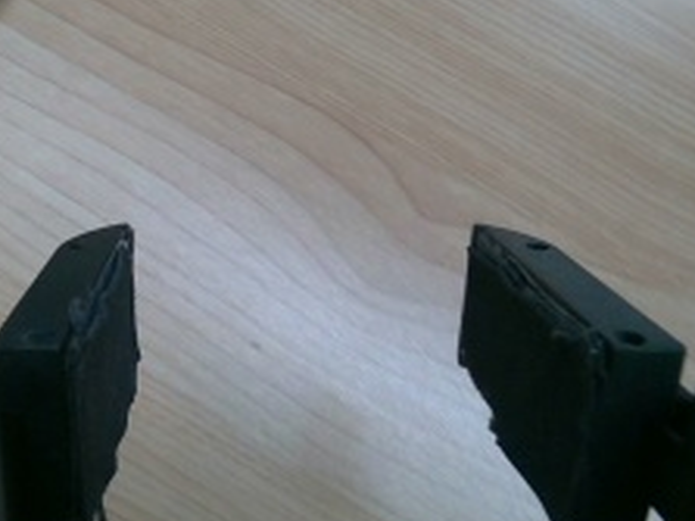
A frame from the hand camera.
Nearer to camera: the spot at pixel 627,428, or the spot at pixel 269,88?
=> the spot at pixel 627,428
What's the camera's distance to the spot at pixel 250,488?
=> 157 mm
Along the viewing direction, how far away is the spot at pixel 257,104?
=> 189 mm
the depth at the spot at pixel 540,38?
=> 212 mm
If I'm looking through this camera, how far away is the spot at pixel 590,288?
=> 85 mm
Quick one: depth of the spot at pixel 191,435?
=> 158 mm
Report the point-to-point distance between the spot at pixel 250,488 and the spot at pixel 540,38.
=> 154 mm
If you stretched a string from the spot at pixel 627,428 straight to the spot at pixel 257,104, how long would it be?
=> 140 mm
